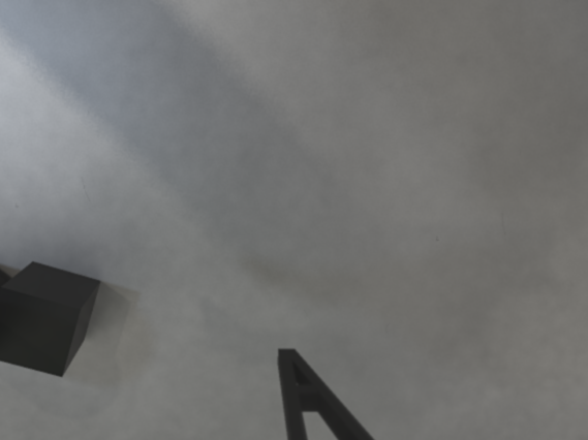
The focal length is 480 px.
the cube at (41, 318) distance (gripper tips): 135 millimeters
sideways move to the spot at (389, 113): 115 millimeters right
gripper lateral delta to the spot at (506, 401): 200 millimeters right
lateral correction for the spot at (563, 14): right
